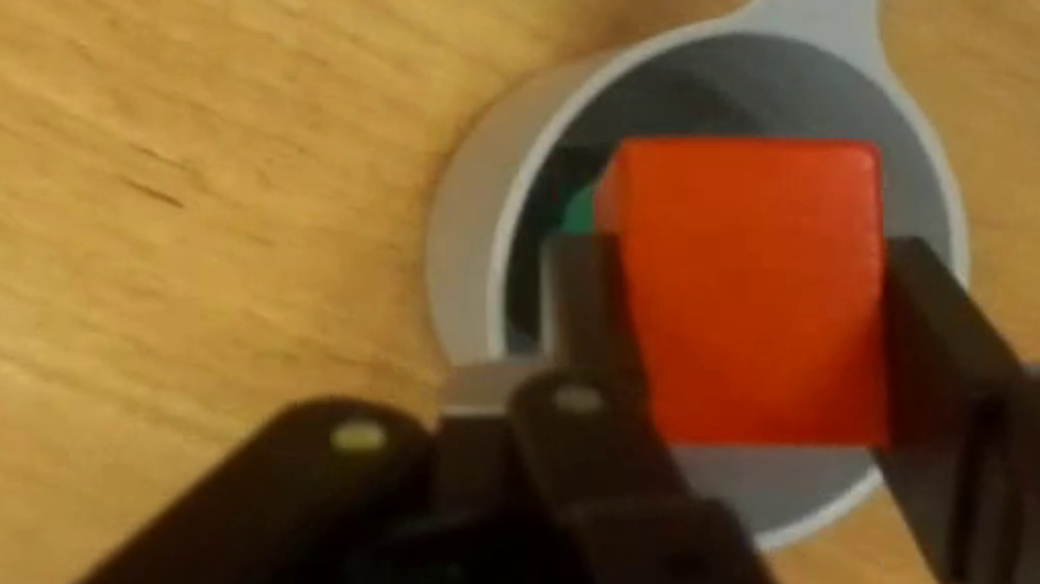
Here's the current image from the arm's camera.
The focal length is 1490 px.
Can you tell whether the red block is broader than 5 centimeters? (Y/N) N
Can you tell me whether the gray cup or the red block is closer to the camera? red block
